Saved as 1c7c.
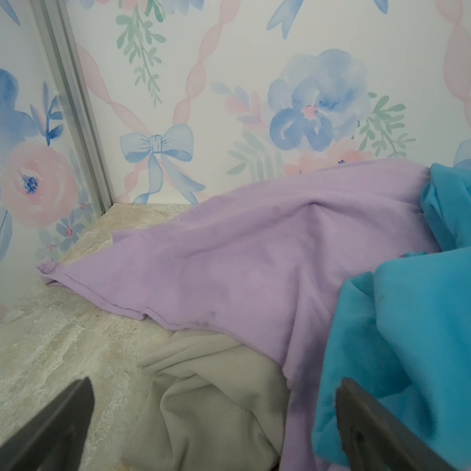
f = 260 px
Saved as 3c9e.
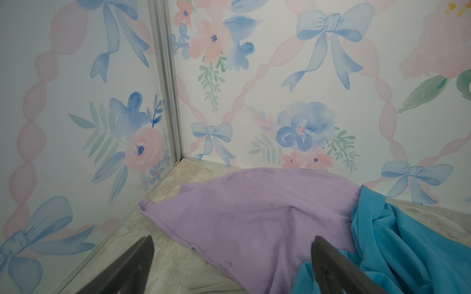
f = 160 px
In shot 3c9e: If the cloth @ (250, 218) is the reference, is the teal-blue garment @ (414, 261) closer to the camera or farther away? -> closer
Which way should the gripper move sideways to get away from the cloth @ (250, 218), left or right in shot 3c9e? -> left
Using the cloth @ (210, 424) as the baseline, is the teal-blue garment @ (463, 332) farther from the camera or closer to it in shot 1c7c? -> closer
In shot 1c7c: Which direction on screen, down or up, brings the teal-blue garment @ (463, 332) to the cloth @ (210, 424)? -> down
